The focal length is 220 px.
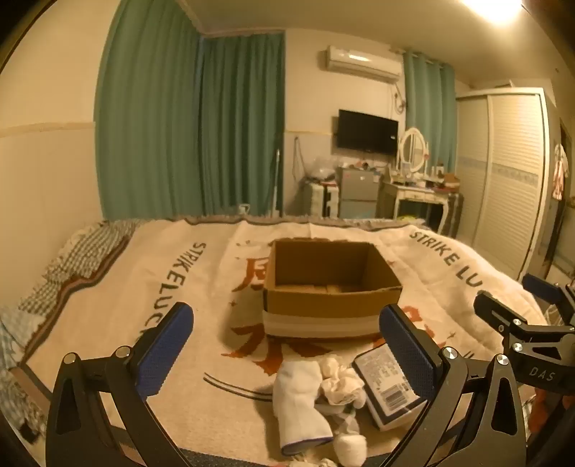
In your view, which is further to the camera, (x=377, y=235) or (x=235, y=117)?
(x=235, y=117)

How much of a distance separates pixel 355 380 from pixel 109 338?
40.6cm

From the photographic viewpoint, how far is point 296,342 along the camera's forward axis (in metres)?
0.342

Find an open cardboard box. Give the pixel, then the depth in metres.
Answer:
[330, 284], 0.497 metres

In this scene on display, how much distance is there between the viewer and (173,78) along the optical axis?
1.255m

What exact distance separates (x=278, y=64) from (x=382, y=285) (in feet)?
8.069

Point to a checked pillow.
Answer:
(82, 252)

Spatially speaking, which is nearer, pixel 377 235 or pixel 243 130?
pixel 377 235

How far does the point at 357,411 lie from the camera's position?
214 mm

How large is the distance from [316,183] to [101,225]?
175.3cm

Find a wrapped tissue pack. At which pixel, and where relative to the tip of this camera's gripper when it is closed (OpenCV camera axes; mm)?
(386, 384), offset (121, 136, 73)

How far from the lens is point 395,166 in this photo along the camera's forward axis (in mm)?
2183

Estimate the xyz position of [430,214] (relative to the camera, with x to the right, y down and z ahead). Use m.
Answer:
(1.765, -0.330, 2.252)

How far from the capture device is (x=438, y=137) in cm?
198.6

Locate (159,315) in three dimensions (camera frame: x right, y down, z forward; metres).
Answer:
(-0.225, 0.133, 0.335)

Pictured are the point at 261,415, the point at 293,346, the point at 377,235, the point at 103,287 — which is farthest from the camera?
the point at 377,235

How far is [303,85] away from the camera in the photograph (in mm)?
1909

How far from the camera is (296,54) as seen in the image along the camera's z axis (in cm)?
175.8

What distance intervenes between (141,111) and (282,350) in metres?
1.478

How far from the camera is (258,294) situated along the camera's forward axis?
468 millimetres
